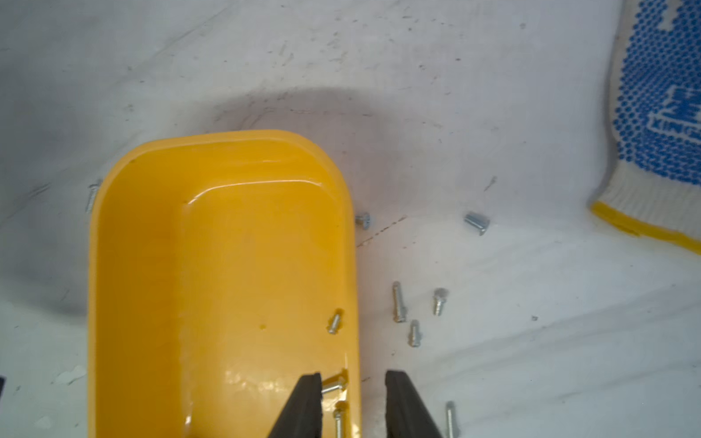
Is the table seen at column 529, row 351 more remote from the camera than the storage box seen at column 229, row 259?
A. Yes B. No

B

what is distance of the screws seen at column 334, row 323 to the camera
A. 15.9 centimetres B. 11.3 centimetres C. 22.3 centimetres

C

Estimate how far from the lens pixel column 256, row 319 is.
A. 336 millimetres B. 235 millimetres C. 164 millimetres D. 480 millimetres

B

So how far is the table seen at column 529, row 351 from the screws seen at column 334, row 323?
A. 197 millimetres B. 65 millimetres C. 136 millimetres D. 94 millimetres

C

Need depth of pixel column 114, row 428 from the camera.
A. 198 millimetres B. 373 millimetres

A

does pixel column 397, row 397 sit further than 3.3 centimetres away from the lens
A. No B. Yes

B

